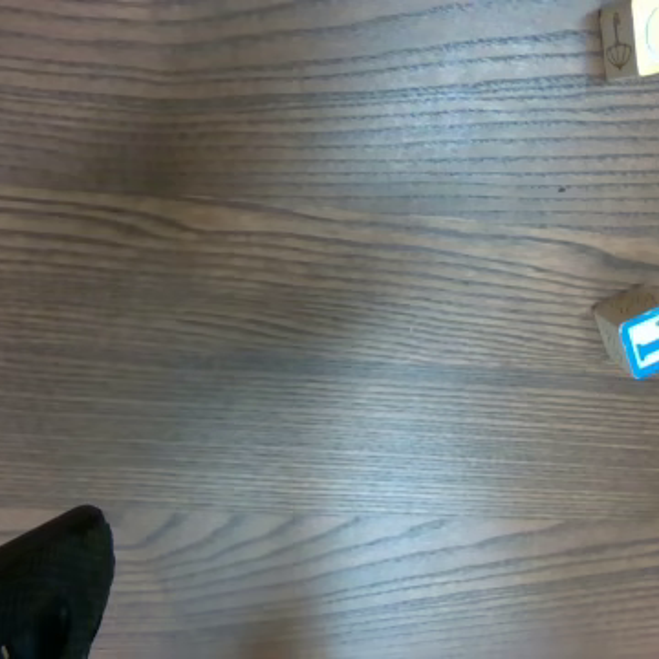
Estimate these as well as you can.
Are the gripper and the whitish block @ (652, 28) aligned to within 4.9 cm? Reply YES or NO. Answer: NO
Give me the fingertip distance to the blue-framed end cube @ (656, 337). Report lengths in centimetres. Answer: 21.6 cm
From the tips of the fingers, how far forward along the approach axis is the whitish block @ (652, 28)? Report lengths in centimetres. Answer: 19.1 cm
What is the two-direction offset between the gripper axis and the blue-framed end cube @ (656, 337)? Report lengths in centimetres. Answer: 11.4 cm to the right, 5.2 cm down
